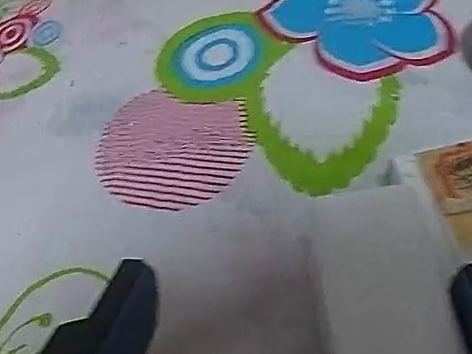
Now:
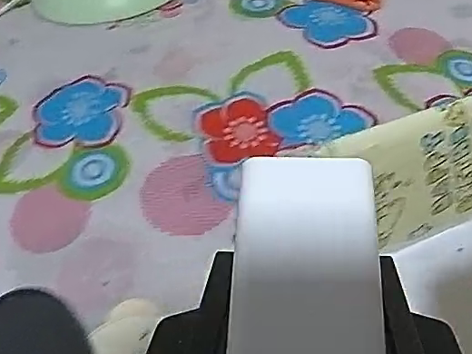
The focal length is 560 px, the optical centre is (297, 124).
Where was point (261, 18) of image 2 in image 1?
out of view
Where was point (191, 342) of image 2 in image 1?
on the gripper
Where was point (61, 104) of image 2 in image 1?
out of view
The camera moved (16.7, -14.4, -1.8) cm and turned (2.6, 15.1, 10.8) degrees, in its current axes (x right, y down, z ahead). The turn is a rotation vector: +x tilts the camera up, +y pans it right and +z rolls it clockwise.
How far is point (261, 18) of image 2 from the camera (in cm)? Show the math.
In image 1: out of view, so can't triangulate
Depth ≈ 47.8 cm
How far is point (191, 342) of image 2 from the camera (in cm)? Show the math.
In image 1: it moves with the camera, so can't triangulate
Depth ≈ 8.6 cm
